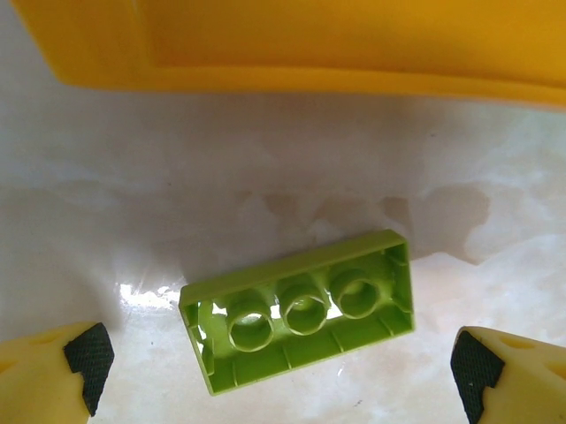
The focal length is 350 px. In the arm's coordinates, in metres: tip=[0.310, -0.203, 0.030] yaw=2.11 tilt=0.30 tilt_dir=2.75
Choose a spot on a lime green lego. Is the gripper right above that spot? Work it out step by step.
Lime green lego: pixel (262, 321)
Going straight down, the gripper lands at: (275, 329)
Gap right in the image ≈ -0.002 m
Gap up in the image ≈ 0.000 m
Image right, in the arm's axes = (cos(yaw), sin(yaw)) = (cos(2.11), sin(2.11)) = (-0.513, 0.858)
Image up, in the arm's axes = (-sin(yaw), cos(yaw)) = (-0.858, -0.513)
Move = gap right × image right + gap up × image up = -0.002 × (-0.513, 0.858) + 0.000 × (-0.858, -0.513) = (0.001, -0.002) m
New position = tip + move = (0.310, -0.203) + (0.001, -0.002) = (0.311, -0.205) m
Distance to move = √(0.001² + (-0.002)²) = 0.002 m
Lined up (within 0.02 m)? 0.002 < 0.02, so yes
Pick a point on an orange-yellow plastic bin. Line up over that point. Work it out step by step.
Orange-yellow plastic bin: pixel (500, 49)
Going straight down, the gripper lands at: (275, 329)
Gap right in the image ≈ 0.068 m
Gap up in the image ≈ 0.078 m
Image right, in the arm's axes = (cos(yaw), sin(yaw)) = (cos(2.11), sin(2.11)) = (-0.513, 0.858)
Image up, in the arm's axes = (-sin(yaw), cos(yaw)) = (-0.858, -0.513)
Move = gap right × image right + gap up × image up = 0.068 × (-0.513, 0.858) + 0.078 × (-0.858, -0.513) = (-0.102, 0.018) m
New position = tip + move = (0.310, -0.203) + (-0.102, 0.018) = (0.208, -0.185) m
Distance to move = √((-0.102)² + 0.018²) = 0.104 m
Already lined up (within 0.02 m)? 0.104 ≥ 0.02, so no
